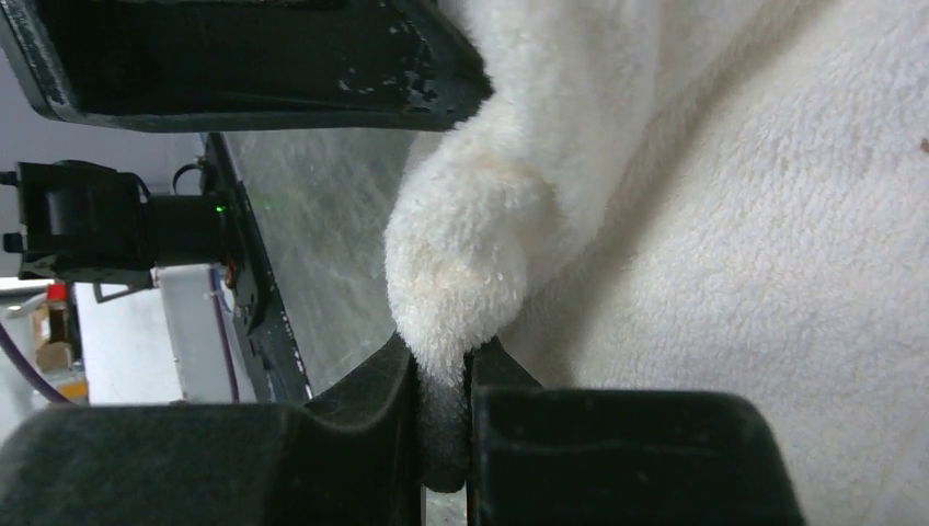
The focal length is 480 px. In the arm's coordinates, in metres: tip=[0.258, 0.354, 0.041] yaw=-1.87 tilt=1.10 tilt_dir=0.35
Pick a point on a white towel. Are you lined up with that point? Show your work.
White towel: at (663, 219)
Spot straight below the gripper: (518, 309)
Error right in the image ≈ 0.051 m
Error up in the image ≈ 0.031 m
Image right, in the arm's axes = (cos(yaw), sin(yaw)) = (cos(-1.87), sin(-1.87)) = (-0.295, -0.956)
Image up, in the arm's axes = (-sin(yaw), cos(yaw)) = (0.956, -0.295)
Move = error right × image right + error up × image up = 0.051 × (-0.295, -0.956) + 0.031 × (0.956, -0.295) = (0.015, -0.058) m
Target = tip + move = (0.258, 0.354) + (0.015, -0.058) = (0.273, 0.296) m
Distance to move = √(0.015² + (-0.058)²) = 0.060 m
Lined up (within 0.02 m)? 0.060 ≥ 0.02, so no
